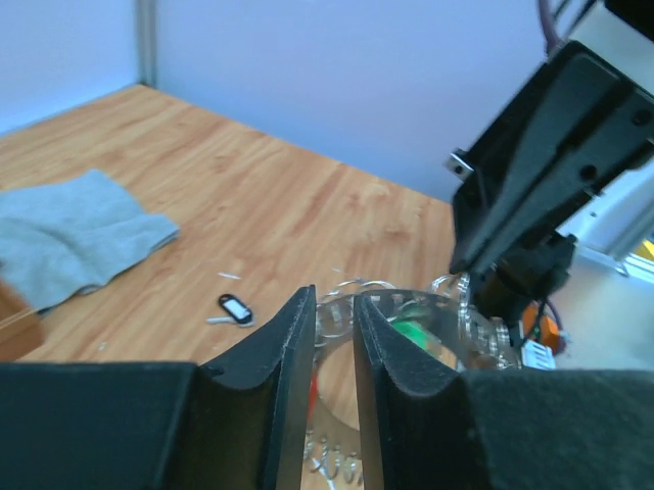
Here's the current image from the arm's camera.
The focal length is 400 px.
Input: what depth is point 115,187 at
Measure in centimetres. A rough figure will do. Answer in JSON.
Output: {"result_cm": 52}
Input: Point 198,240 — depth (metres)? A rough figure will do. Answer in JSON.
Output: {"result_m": 0.52}
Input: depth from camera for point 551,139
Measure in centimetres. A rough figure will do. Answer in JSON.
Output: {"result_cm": 19}
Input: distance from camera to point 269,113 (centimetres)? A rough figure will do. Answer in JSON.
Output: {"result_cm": 82}
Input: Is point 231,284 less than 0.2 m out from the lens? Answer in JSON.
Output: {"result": false}
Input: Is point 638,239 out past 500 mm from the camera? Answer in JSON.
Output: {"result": true}
